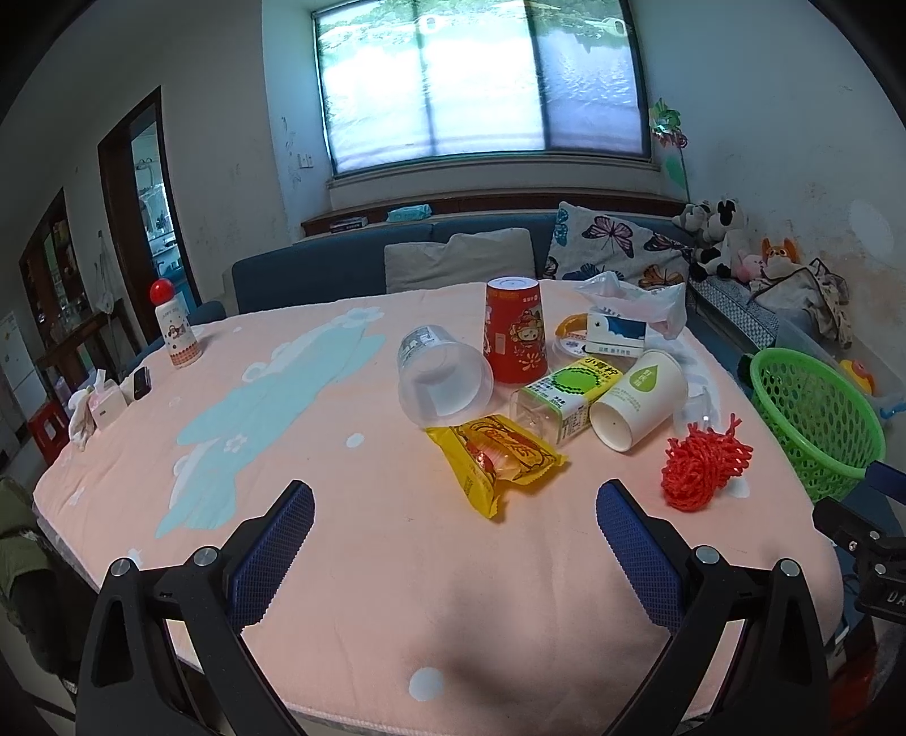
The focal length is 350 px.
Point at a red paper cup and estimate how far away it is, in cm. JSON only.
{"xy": [514, 323], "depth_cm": 34.9}
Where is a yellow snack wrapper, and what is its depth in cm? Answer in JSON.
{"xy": [488, 450], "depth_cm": 26.6}
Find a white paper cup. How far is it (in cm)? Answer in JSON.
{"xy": [652, 389], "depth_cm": 26.9}
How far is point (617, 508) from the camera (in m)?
0.094
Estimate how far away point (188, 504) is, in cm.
28.2
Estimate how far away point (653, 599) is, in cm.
6.6
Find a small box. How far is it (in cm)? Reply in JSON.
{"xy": [611, 336], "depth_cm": 33.4}
